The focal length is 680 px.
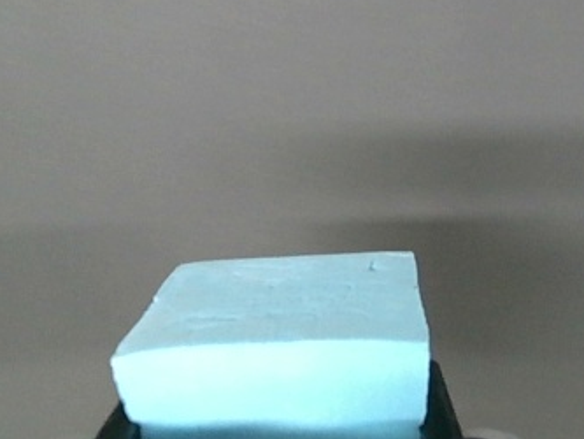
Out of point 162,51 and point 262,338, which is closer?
point 262,338

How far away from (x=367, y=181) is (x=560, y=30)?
117mm

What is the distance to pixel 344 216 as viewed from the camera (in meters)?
0.34

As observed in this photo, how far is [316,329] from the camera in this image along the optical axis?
0.13 m

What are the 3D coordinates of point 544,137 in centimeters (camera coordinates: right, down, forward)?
(12.4, -4.0, 32.3)

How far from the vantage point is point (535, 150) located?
325 millimetres

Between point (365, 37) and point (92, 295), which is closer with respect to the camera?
point (365, 37)

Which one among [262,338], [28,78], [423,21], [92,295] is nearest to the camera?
[262,338]

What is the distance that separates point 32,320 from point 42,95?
11.9cm

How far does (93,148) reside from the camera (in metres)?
0.34

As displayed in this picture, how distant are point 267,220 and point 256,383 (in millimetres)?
218

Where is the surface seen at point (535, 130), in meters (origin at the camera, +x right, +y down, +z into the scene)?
(0.119, -0.043, 0.322)

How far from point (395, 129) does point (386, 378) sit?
0.22m

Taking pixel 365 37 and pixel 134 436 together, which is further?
pixel 365 37

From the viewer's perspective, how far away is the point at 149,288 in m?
0.36

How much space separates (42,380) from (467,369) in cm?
22.6

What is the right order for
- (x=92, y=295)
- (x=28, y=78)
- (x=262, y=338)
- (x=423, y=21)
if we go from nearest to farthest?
(x=262, y=338) < (x=423, y=21) < (x=28, y=78) < (x=92, y=295)

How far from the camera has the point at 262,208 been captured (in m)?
0.34

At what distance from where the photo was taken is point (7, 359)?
376mm

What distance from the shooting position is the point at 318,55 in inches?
12.60

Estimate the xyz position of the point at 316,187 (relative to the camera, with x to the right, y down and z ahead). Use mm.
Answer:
(13, -16, 338)

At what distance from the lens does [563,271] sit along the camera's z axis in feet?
1.12

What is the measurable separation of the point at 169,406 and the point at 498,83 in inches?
9.59
